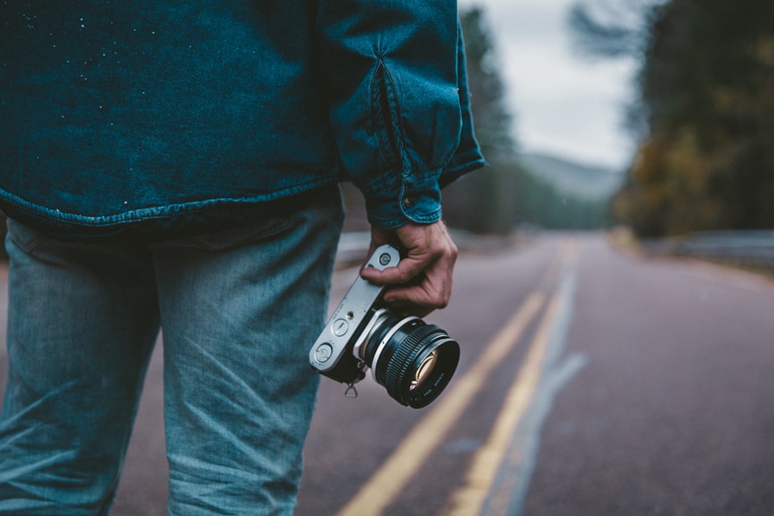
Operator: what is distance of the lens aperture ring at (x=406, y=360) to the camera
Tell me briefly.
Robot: The lens aperture ring at (x=406, y=360) sits about 90.3 centimeters away.
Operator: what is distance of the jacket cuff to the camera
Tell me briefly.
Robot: The jacket cuff sits about 89.3 centimeters away.
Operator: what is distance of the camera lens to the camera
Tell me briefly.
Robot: The camera lens sits about 90.3 centimeters away.
